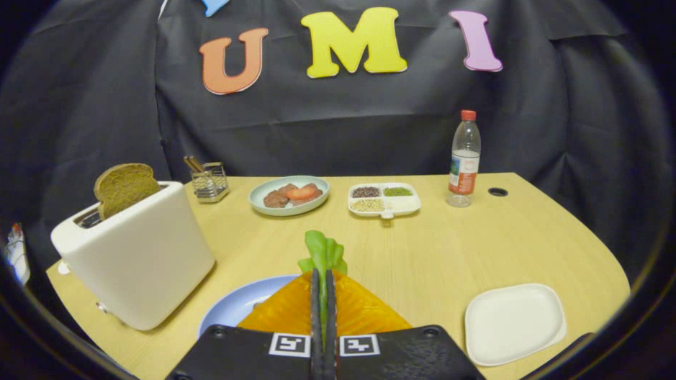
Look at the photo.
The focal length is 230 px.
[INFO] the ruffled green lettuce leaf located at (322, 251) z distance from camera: 159mm
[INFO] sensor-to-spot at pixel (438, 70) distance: 658mm
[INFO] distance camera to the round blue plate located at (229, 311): 218mm
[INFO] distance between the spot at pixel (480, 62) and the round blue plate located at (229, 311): 1036mm
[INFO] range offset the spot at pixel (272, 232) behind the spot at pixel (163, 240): 234mm
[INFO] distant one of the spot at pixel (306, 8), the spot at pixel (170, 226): the spot at pixel (306, 8)
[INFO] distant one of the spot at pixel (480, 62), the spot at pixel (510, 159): the spot at pixel (510, 159)
